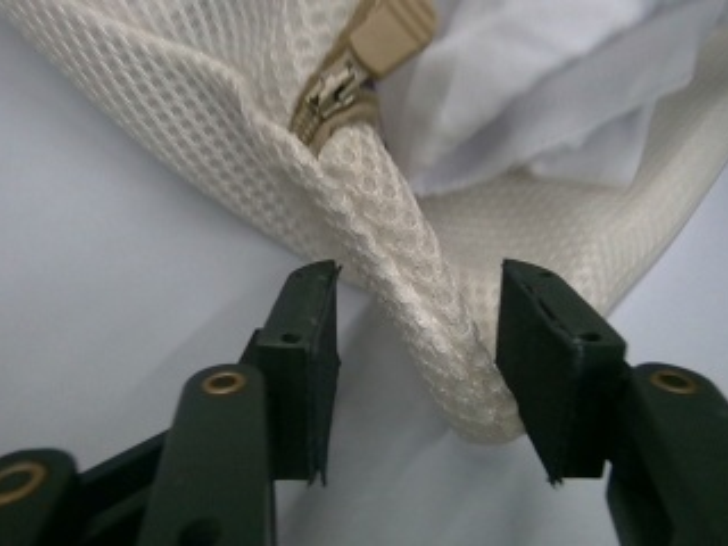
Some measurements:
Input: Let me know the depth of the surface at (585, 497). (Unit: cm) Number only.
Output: 10.5
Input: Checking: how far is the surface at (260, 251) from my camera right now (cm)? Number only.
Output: 12.2
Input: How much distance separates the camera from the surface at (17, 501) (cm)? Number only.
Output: 5.0
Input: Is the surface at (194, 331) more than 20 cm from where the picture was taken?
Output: No.
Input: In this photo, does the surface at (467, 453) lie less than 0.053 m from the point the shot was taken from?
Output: No.
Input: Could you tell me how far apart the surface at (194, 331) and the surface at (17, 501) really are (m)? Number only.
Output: 0.068
